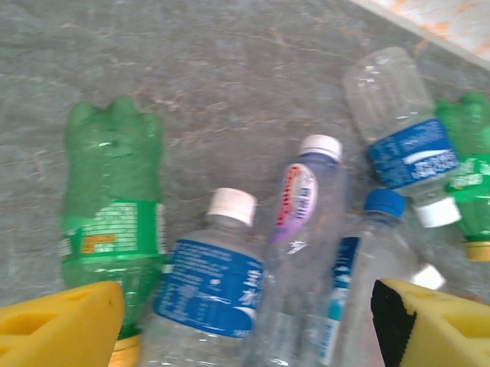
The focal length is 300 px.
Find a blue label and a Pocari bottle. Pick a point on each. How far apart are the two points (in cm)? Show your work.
Blue label: pixel (210, 290), depth ~ 16.7 cm
Pocari bottle: pixel (412, 154), depth ~ 24.9 cm
Difference across the image ~ 18.0 cm
Depth difference = 24.9 - 16.7 = 8.2 cm
Total distance = sqrt(difference across the image**2 + depth difference**2) = sqrt(18.0**2 + 8.2**2) = 19.8 cm
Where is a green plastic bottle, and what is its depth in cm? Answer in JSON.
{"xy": [112, 225], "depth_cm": 16.3}
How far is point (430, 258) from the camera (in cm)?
29.3
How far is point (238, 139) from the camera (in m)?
0.266
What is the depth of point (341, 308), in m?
0.204
